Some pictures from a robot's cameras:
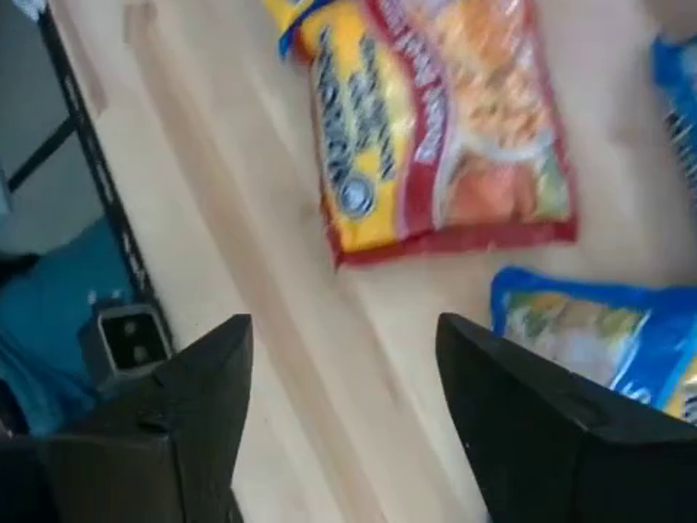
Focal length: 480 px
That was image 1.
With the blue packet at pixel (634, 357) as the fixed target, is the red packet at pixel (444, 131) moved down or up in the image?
down

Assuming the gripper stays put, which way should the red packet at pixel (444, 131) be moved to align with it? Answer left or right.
left

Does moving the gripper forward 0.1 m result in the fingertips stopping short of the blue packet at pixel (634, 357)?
nope

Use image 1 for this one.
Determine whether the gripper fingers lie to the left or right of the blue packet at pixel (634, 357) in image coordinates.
left

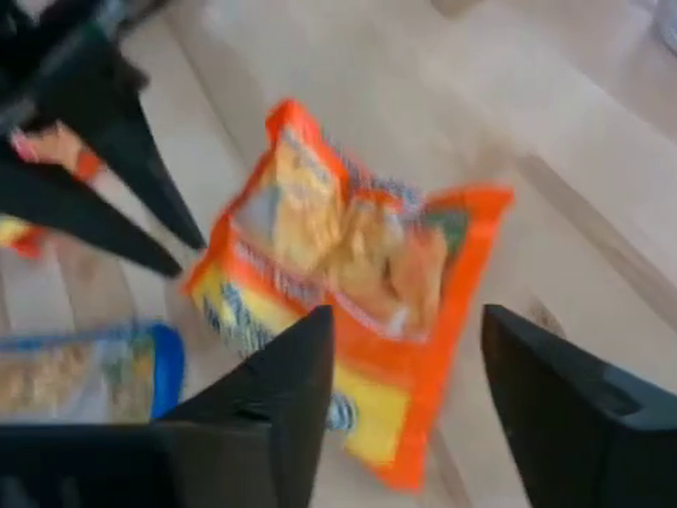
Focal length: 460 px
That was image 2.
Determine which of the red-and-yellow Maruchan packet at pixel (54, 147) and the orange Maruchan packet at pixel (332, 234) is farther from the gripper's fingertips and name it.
red-and-yellow Maruchan packet

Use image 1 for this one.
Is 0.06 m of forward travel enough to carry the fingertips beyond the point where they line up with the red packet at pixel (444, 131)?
nope

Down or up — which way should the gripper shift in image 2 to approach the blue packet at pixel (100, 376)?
down

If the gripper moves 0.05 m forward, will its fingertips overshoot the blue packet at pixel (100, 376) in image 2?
nope

